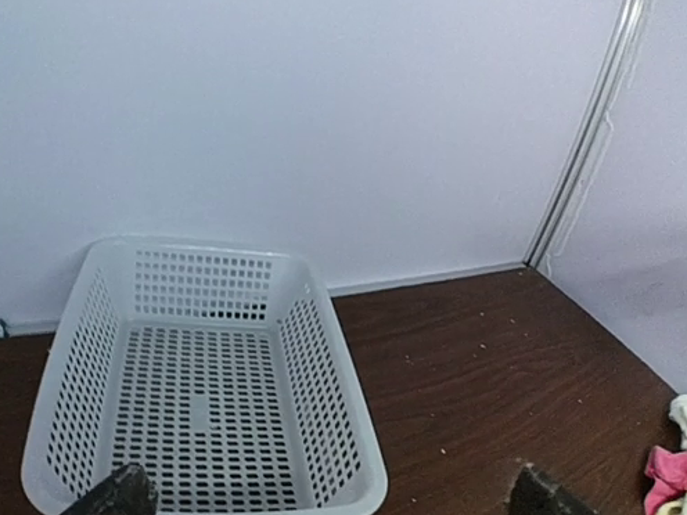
Measured from the camera, pixel x=574, y=215 is 92.4 centimeters away.
From the viewpoint of this photo, pixel x=619, y=162 is 81.4 centimeters away.
Between pixel x=244, y=490 and pixel x=563, y=445, the nearer to the camera turns out to be pixel x=244, y=490.
Between pixel x=320, y=244 and pixel x=410, y=511, the lens is nearest to pixel x=410, y=511.
Pixel x=254, y=346 appears at a camera distance of 55.0 centimeters.
